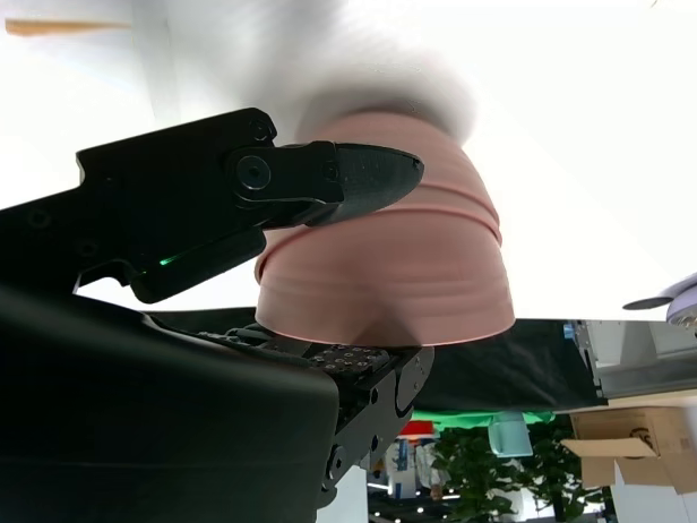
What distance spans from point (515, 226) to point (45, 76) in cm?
32.9

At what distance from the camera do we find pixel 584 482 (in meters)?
1.947

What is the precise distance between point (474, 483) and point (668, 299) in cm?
306.5

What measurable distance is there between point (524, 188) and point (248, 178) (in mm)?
268

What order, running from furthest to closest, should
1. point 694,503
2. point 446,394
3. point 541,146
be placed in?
point 694,503 → point 446,394 → point 541,146

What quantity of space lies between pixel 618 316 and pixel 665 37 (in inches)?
23.74

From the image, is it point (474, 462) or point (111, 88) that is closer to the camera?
point (111, 88)

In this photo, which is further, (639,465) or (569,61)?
(639,465)

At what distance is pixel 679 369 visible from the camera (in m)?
1.522

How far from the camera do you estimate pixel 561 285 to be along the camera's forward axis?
538mm

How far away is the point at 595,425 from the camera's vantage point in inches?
72.19

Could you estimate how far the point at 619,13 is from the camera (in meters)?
0.181

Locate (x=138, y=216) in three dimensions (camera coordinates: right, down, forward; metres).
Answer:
(-0.036, -0.008, 0.077)

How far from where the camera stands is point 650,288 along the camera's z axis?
560 millimetres

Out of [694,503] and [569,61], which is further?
[694,503]

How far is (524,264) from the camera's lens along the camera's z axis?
45.8cm

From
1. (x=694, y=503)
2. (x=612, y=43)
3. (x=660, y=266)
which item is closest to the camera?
(x=612, y=43)

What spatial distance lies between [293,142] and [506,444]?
0.859 m

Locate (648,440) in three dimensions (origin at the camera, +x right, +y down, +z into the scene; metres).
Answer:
(1.204, 0.719, 1.751)

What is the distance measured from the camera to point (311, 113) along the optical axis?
227 mm

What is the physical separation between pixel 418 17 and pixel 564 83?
0.088 m

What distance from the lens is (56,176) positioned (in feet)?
0.855

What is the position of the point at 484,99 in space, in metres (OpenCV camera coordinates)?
(0.069, -0.082, 0.225)
